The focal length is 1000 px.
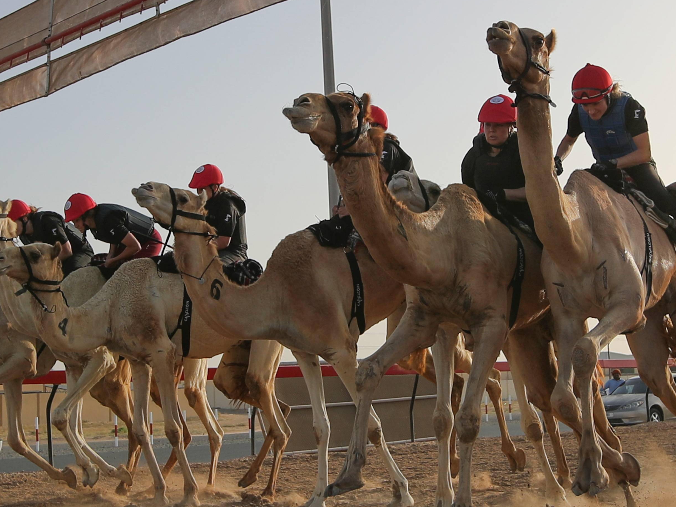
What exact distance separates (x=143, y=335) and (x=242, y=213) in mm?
1482

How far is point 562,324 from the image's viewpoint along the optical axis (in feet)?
21.5

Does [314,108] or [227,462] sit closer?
[314,108]

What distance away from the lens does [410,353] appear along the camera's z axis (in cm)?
682

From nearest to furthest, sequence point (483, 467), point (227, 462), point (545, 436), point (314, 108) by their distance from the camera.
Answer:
point (314, 108) → point (483, 467) → point (227, 462) → point (545, 436)

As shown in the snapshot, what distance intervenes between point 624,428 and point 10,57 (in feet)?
40.7

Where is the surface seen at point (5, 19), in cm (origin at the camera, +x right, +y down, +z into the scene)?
(-508, -356, 1545)

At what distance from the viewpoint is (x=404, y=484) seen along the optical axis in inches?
338

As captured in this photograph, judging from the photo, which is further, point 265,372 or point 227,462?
point 227,462

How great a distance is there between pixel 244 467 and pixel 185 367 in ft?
11.5

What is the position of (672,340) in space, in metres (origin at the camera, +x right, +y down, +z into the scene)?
(2.78, 0.72, 8.28)

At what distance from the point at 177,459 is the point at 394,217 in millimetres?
4519

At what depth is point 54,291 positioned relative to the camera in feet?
31.0

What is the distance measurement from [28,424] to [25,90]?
21.4 m

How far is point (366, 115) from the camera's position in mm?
6201

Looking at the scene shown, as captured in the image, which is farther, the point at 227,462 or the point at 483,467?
the point at 227,462

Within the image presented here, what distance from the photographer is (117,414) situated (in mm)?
11811

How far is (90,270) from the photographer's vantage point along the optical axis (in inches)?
430

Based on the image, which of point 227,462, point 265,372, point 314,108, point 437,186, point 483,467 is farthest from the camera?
point 227,462

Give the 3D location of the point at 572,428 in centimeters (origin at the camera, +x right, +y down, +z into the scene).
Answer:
(151, 113, 644)

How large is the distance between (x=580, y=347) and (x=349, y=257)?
2924mm

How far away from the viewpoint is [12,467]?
20.8 meters

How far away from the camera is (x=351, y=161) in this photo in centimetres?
598
